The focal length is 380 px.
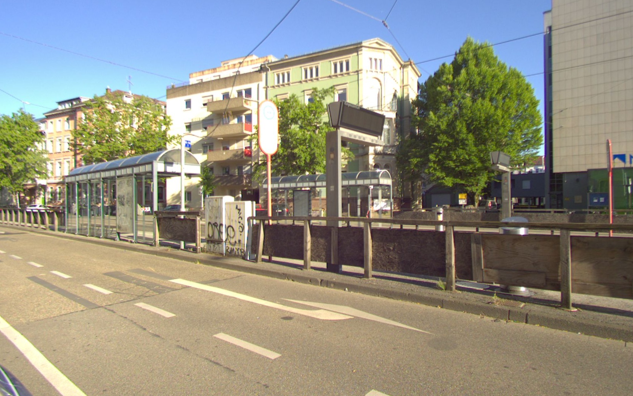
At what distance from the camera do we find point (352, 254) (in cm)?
675

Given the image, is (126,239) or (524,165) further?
(524,165)

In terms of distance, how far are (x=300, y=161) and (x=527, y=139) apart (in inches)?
858

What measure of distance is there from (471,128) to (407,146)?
12.0m

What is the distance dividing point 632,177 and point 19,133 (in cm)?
7187

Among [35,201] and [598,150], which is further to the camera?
[35,201]

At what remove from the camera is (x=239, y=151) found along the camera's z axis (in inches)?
1583

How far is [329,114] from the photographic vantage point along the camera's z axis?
7315 millimetres

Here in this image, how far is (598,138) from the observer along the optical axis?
32.2m

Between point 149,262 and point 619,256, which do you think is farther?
point 149,262

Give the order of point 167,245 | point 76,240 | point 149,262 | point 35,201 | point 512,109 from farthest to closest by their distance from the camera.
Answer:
point 35,201 → point 512,109 → point 76,240 → point 167,245 → point 149,262

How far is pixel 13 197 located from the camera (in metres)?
55.3

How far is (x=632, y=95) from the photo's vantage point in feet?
101

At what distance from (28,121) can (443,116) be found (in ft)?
197

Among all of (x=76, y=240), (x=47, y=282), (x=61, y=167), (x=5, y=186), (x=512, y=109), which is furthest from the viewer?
(x=61, y=167)

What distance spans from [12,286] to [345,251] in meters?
6.11

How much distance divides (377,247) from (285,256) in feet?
7.29

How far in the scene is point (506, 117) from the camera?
29062 mm

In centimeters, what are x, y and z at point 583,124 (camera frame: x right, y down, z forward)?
(2297, -610, 3290)

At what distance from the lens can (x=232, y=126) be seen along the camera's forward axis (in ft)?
134

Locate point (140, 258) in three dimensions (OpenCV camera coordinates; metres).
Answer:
(-4.68, 1.57, 9.91)

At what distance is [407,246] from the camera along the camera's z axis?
6089 mm

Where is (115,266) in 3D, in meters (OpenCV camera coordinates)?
(-4.77, 1.57, 8.80)
